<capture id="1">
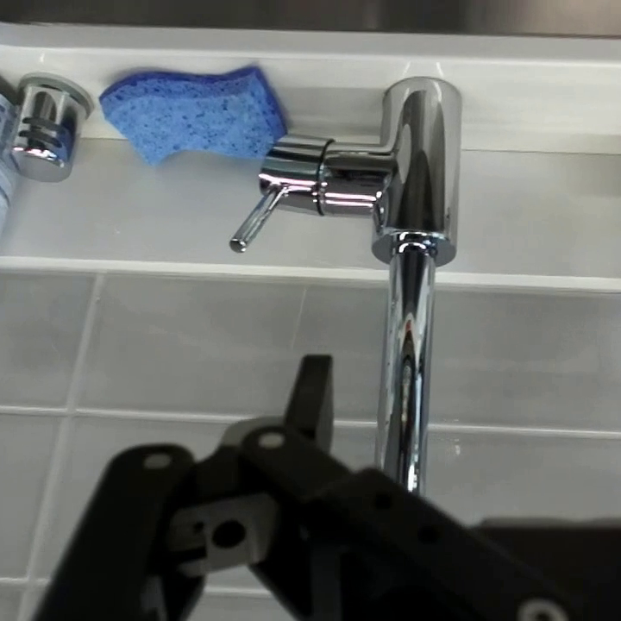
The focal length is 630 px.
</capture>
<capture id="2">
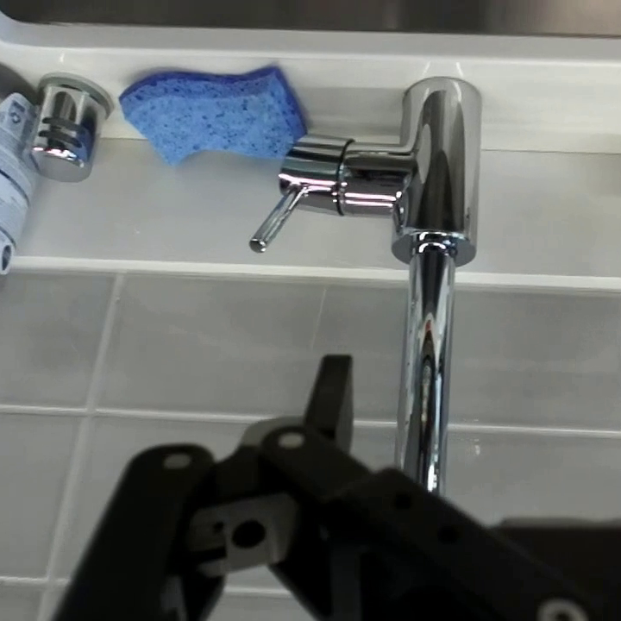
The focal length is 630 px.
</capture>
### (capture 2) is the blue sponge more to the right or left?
Left.

